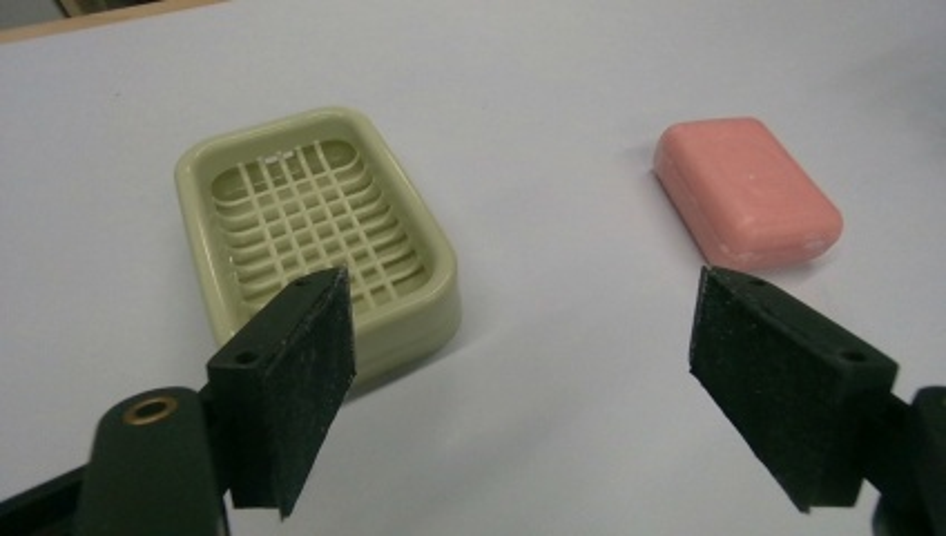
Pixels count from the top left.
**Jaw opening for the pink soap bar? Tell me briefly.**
Just about 3.2 inches.

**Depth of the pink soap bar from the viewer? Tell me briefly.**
7.8 inches from the camera.

